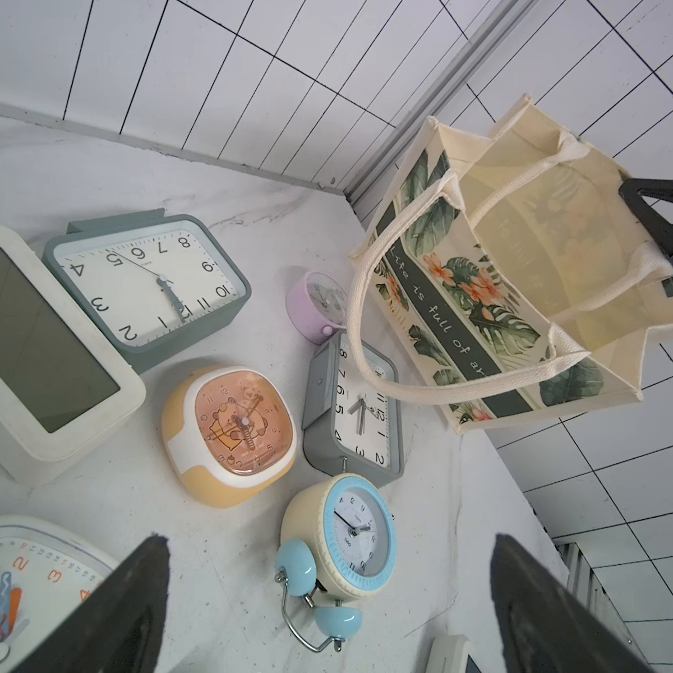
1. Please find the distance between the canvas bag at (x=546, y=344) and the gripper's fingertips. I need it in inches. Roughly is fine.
I'd put it at 11 in.
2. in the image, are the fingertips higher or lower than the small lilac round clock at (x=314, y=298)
In the image, the fingertips appear lower than the small lilac round clock at (x=314, y=298).
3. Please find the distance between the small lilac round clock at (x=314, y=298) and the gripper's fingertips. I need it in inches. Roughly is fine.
I'd put it at 14 in.
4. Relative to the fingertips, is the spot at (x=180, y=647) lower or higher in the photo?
In the photo, the spot at (x=180, y=647) appears lower than the fingertips.
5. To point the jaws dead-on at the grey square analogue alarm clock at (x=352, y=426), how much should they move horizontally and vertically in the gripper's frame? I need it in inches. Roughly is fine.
It's 1 in to the right and 6 in down in the gripper's frame.
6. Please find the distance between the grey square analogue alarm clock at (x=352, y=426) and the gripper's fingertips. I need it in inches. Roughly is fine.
I'd put it at 11 in.
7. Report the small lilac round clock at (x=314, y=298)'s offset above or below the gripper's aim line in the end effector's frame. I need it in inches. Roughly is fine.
The up/down move of the end effector in its own frame that lines it up with the small lilac round clock at (x=314, y=298) is 3 in down.
